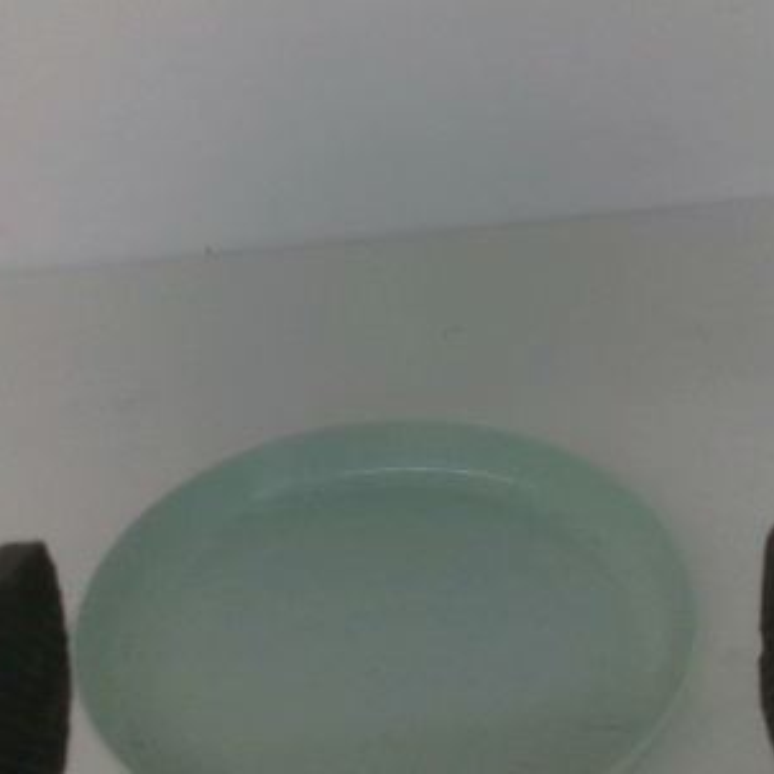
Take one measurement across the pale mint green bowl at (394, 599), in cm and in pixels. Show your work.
True size ≈ 18.6 cm
Edge pixels: (85, 597), (688, 597)
Size in pixels = 688 - 85 = 603 px
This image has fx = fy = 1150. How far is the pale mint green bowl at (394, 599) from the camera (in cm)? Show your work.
Distance = focal length * true size / size in pixels = 1150 * 18.6 / 603 = 35.5 cm
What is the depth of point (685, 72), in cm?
63.4
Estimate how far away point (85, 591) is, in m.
0.358
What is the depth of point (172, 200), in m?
0.641
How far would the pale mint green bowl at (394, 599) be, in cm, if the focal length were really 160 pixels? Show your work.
Distance = focal length * true size / size in pixels = 160 * 18.6 / 603 = 4.9 cm
